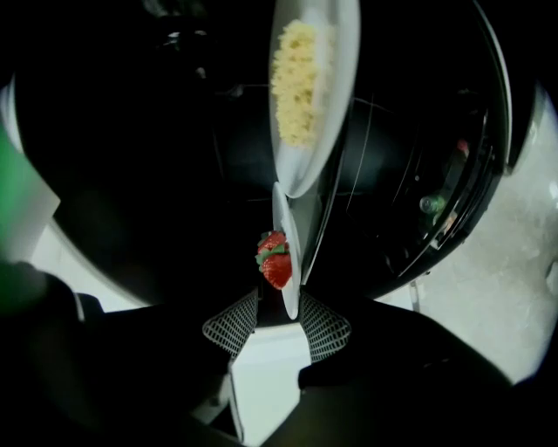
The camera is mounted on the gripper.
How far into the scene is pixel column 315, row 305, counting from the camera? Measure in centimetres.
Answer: 7.2 centimetres, roughly.
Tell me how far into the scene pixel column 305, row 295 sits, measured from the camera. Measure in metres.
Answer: Looks like 0.082 metres.
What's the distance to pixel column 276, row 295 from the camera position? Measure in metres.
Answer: That's 0.177 metres.
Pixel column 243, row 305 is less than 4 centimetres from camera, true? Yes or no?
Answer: no
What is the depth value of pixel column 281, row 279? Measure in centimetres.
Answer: That's 11.8 centimetres.
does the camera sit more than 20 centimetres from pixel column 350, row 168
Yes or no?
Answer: yes
